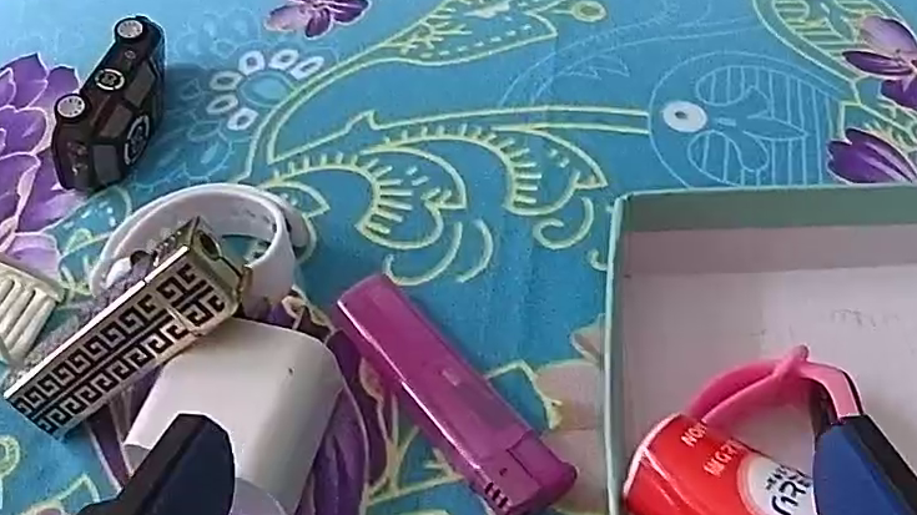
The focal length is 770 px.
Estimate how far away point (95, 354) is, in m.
0.17
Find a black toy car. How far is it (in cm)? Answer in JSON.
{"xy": [109, 100], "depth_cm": 23.9}
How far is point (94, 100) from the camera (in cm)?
23.6
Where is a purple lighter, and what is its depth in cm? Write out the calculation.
Pixel: (453, 397)
Edges: (421, 426), (477, 372)
Span in pixels = sqrt((477 - 421)^2 + (426 - 372)^2) = 78 px
True span ≈ 1.9 cm
Distance = focal length * true span / span in pixels = 770 * 1.9 / 78 = 18.8 cm
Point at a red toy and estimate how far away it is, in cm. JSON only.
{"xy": [727, 501], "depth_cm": 12.8}
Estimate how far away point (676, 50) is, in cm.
27.8
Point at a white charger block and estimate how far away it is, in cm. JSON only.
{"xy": [247, 410], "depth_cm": 16.4}
